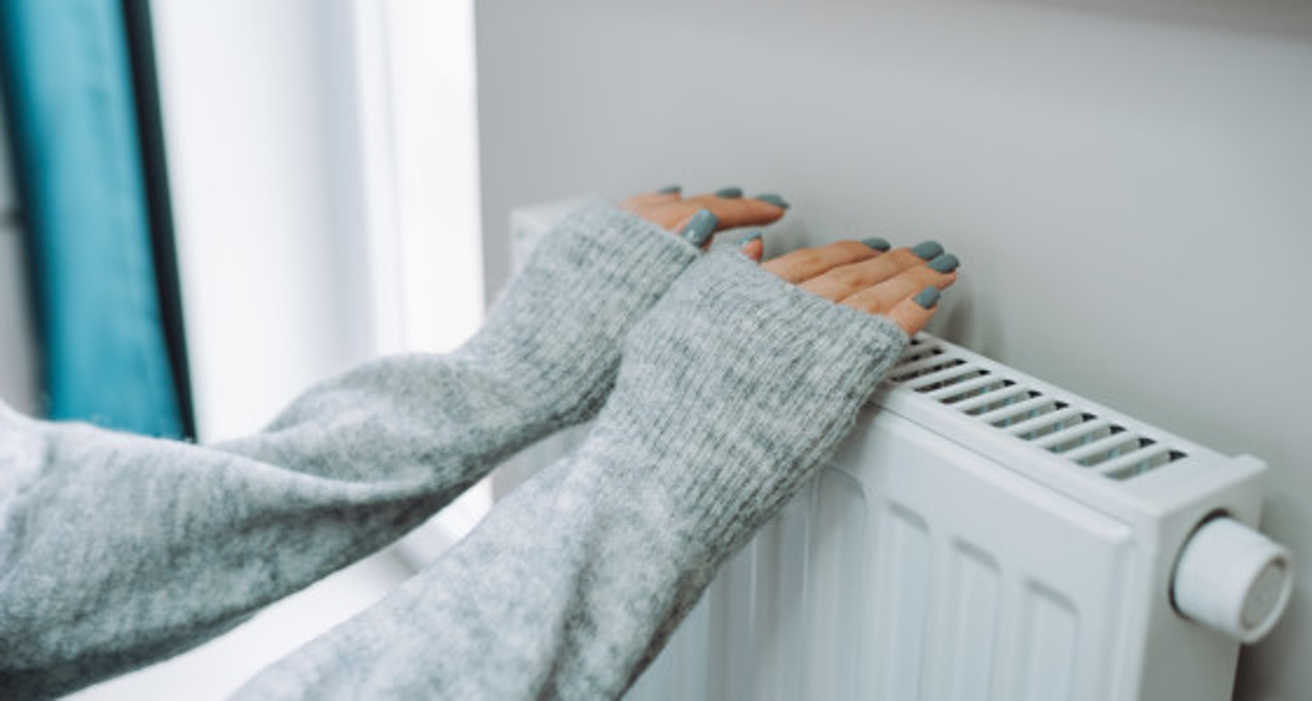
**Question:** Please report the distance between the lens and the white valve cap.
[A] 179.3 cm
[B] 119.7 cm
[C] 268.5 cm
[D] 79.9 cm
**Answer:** [D]

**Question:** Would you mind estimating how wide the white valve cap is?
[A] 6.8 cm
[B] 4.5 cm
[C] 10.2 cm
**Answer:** [B]

